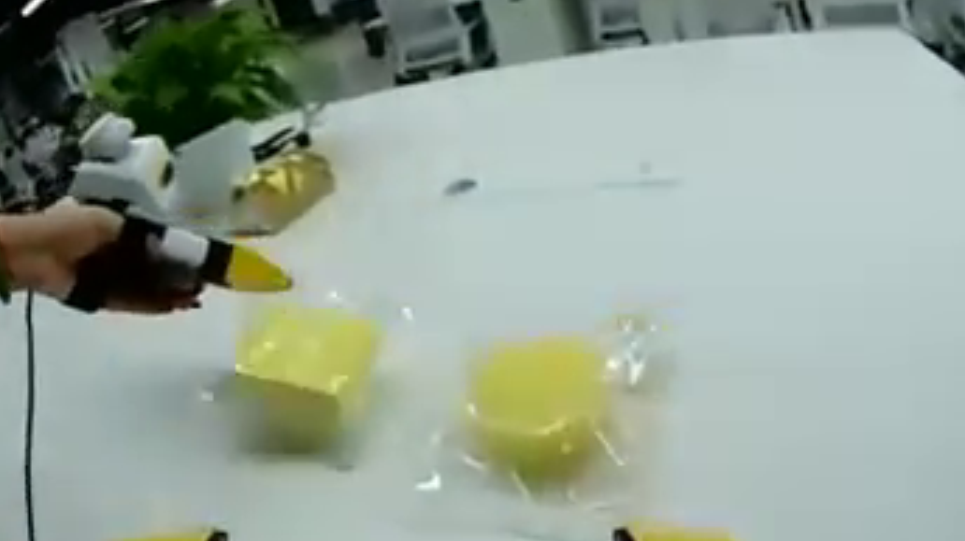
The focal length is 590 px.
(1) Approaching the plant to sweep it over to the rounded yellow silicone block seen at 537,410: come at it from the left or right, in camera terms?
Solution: left
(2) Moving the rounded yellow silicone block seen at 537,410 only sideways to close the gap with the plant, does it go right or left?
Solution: left
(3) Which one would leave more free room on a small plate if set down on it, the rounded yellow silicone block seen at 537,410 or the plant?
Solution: the rounded yellow silicone block
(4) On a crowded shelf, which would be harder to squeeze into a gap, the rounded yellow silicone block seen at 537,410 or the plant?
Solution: the plant
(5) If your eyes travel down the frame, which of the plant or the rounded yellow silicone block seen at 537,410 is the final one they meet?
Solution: the rounded yellow silicone block
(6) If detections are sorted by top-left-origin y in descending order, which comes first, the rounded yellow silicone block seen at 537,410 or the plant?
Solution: the rounded yellow silicone block
